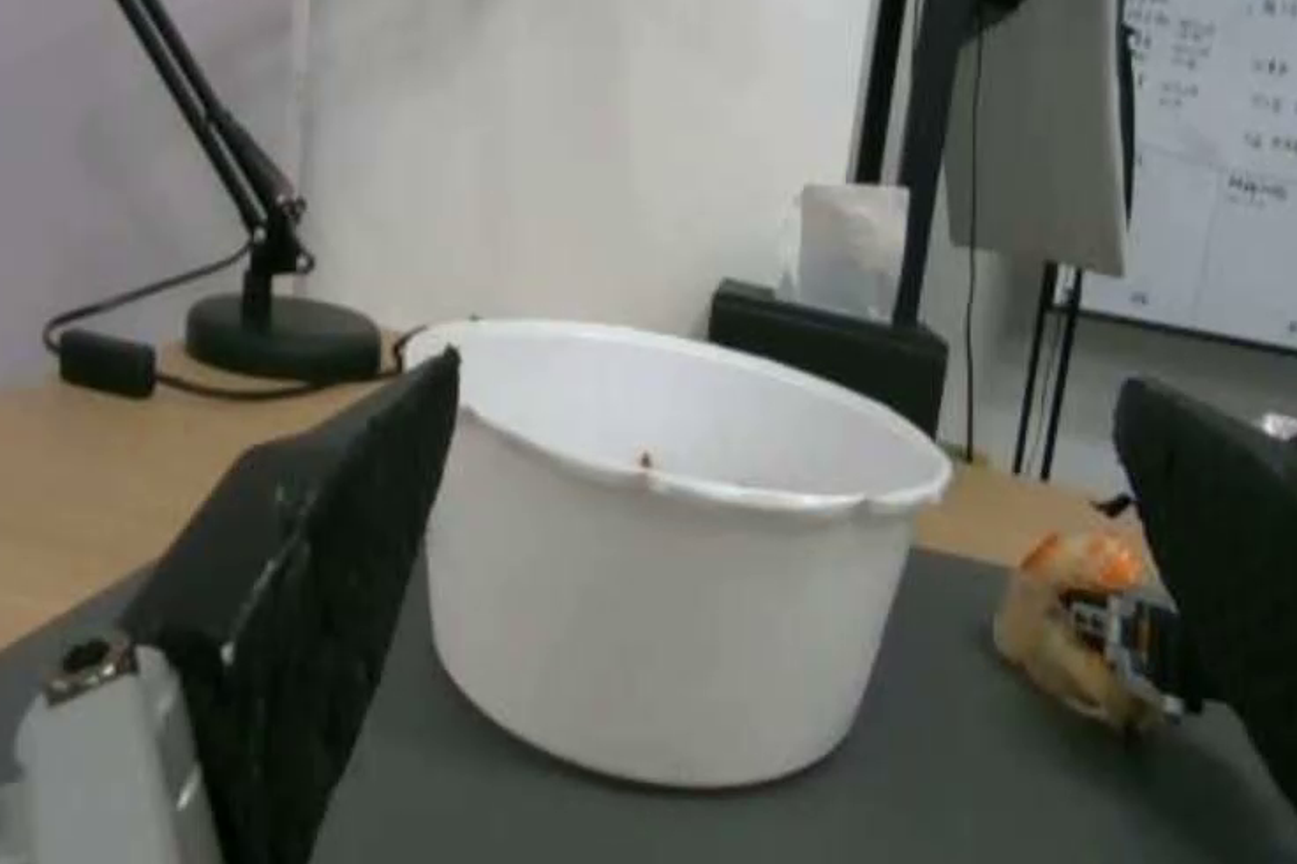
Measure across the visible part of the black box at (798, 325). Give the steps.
True span: about 19.6 cm
Opposite edges: (718, 290), (941, 388)
Apparent span = sqrt((941 - 718)^2 + (388 - 290)^2) = 244 px
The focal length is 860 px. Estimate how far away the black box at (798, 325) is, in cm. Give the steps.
Distance from the camera = focal length * true span / apparent span = 860 * 19.6 / 244 = 69.1 cm
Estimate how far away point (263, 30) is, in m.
0.80
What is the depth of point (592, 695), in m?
0.30
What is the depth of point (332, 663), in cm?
9.1
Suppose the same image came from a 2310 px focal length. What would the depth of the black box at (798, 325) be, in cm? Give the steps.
Distance from the camera = focal length * true span / apparent span = 2310 * 19.6 / 244 = 185.6 cm
